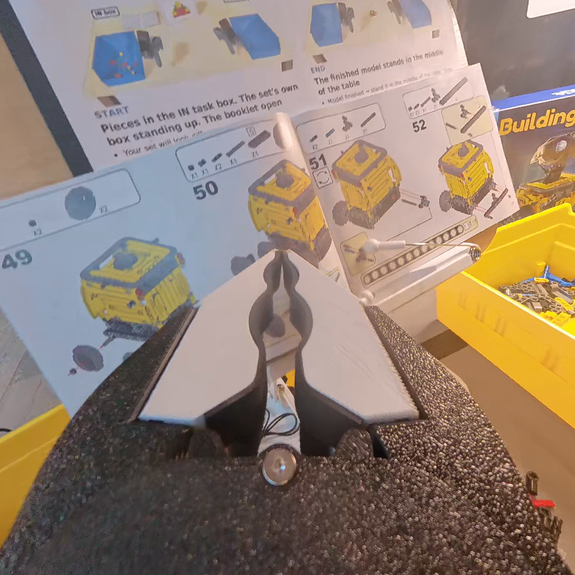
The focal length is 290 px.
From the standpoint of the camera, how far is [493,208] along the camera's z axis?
0.796 ft

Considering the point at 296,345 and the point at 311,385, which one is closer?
the point at 311,385

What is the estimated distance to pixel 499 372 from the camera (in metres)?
0.318

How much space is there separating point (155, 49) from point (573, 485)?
41.8 centimetres

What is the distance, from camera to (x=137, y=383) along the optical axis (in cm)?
7.1

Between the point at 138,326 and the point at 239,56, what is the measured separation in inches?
6.56

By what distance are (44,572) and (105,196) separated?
14.5 cm

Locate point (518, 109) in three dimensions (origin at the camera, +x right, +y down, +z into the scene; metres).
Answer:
(0.282, -0.217, 0.350)

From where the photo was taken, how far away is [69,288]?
0.144 meters

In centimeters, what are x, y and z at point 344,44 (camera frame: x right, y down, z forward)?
(3.9, -16.6, 19.5)

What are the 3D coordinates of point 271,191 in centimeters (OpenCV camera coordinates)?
(-0.9, -5.4, 16.2)

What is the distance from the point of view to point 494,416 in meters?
0.283

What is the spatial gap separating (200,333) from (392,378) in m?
0.054

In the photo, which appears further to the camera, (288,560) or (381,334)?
(381,334)

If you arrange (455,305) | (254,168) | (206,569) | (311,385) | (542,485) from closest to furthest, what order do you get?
1. (206,569)
2. (311,385)
3. (254,168)
4. (542,485)
5. (455,305)

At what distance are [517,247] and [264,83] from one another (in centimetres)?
38.0

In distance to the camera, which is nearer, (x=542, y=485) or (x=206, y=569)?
(x=206, y=569)

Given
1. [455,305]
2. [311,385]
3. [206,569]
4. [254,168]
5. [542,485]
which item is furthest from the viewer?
[455,305]

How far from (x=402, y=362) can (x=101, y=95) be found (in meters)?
0.185

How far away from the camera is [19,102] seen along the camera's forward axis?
13.8 centimetres

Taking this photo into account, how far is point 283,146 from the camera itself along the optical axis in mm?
165

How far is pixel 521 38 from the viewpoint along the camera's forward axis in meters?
0.362

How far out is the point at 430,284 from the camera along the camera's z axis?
0.207 meters
